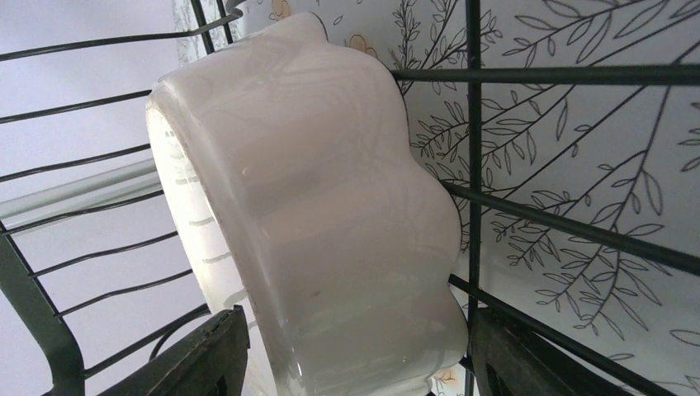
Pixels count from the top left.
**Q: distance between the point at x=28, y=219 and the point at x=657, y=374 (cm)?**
52.9 cm

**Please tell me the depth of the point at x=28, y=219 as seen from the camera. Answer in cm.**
Approximately 39.2 cm.

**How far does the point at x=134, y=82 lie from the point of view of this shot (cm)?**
Close to 35.7 cm.

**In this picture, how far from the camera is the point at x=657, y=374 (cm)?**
Its depth is about 8.1 cm.

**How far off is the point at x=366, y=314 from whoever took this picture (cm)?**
Roughly 8.2 cm.

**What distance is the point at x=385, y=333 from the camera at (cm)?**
8.5 cm from the camera.

